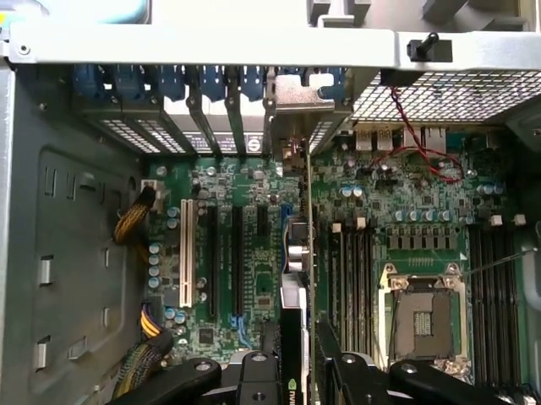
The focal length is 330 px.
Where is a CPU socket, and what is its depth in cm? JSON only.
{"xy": [420, 317], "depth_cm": 28.0}
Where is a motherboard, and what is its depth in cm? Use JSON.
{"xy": [245, 203], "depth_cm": 28.3}
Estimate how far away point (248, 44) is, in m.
0.136
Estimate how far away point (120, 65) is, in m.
0.157
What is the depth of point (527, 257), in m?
0.284
